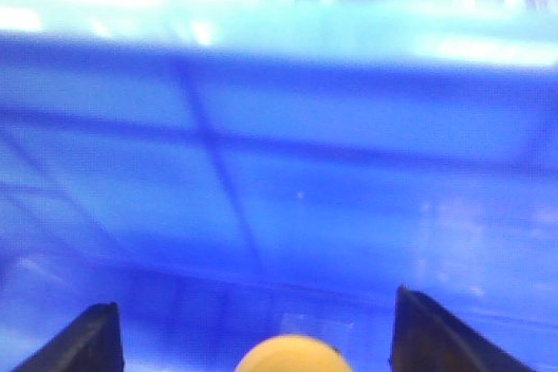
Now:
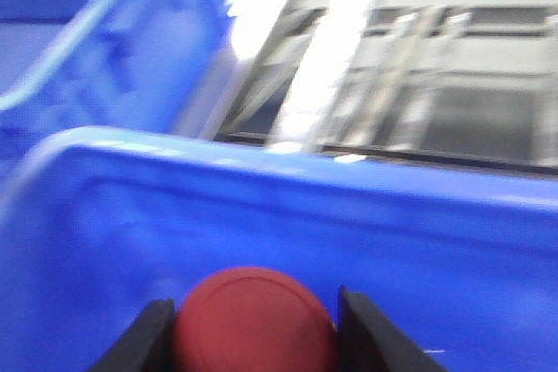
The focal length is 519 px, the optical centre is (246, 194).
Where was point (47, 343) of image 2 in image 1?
out of view
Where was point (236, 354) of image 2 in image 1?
moved
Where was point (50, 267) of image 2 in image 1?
out of view
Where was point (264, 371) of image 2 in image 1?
moved
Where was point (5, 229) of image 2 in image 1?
out of view
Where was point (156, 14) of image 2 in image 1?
out of view
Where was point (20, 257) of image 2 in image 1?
out of view
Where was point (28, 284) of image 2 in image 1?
out of view
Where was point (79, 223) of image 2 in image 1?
out of view
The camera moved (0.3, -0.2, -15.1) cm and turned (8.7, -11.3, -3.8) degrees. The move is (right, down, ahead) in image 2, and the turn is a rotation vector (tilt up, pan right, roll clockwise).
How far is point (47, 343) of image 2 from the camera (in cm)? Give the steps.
Match in image 1: out of view, so can't triangulate
Estimated depth ≈ 32.6 cm
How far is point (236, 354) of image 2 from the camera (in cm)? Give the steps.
Match in image 1: it moved, so can't triangulate
Estimated depth ≈ 9.0 cm
